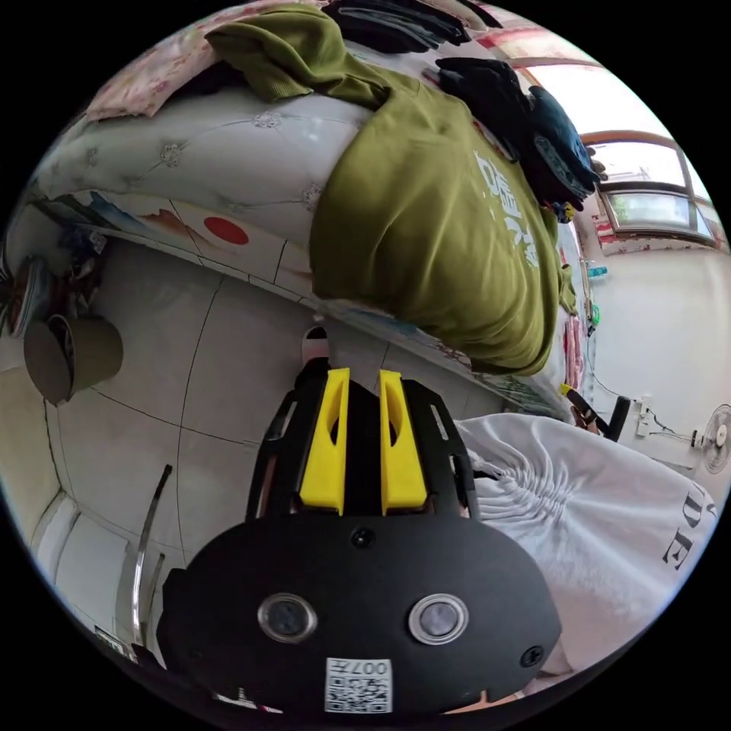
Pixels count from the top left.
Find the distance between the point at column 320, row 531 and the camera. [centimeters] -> roughly 4.7 centimeters
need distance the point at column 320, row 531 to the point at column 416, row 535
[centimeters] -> roughly 2.5 centimeters
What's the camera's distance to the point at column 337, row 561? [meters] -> roughly 0.040 meters
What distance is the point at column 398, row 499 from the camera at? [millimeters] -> roughly 62 millimeters
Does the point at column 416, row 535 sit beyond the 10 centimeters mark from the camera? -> no
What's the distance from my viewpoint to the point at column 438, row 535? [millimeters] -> roughly 46 millimeters
